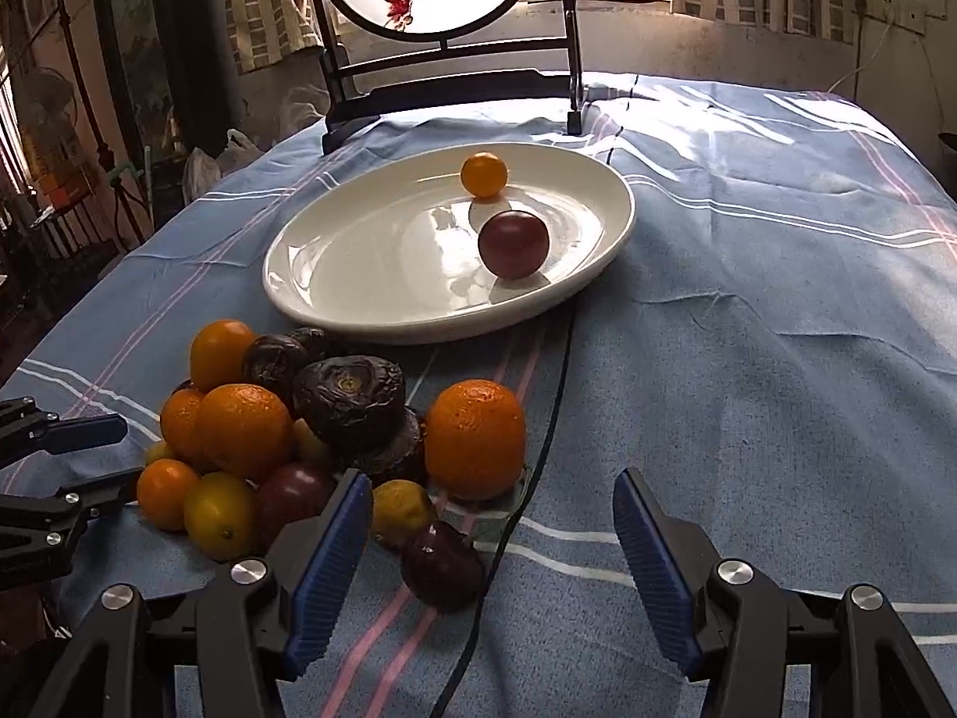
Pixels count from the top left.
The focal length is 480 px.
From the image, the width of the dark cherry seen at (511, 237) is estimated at 4.1cm.
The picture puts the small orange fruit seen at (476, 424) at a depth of 16.8cm.
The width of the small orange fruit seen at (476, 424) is 3.7cm.
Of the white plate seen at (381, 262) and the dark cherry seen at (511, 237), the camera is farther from the white plate.
